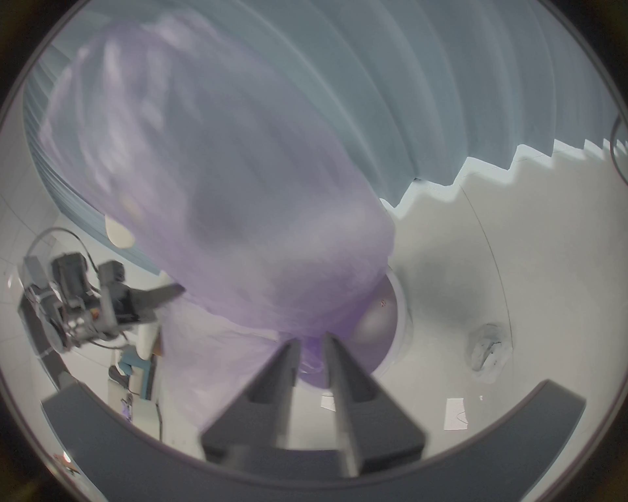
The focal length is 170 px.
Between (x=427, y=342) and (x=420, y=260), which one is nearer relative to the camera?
(x=427, y=342)

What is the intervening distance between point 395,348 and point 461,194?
466mm

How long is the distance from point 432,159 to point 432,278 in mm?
318

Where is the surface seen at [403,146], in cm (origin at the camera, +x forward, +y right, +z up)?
(36.8, 23.5, 27.6)

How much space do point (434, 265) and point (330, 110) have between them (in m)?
0.435

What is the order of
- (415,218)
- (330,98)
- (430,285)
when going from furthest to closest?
(415,218) → (430,285) → (330,98)

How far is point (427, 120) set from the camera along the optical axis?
0.274 m

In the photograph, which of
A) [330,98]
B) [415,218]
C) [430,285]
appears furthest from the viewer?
[415,218]

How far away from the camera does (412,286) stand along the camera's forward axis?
378 millimetres

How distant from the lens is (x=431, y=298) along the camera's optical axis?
33.4cm

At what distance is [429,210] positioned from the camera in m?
0.423

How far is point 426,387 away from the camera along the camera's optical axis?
0.254 m

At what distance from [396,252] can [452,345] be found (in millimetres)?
276

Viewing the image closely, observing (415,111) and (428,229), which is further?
(428,229)

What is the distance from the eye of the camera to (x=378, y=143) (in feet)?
1.111

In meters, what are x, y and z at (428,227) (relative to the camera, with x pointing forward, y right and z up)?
(0.409, 0.316, 0.068)

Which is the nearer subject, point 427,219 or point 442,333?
point 442,333

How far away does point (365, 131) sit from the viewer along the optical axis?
1.023ft

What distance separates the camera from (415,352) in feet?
1.006

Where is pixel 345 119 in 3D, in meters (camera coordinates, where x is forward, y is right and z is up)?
(0.298, 0.067, 0.279)

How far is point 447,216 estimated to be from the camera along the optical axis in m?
0.379

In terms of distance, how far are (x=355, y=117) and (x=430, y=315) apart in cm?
45.7

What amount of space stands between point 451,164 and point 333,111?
33.8 cm
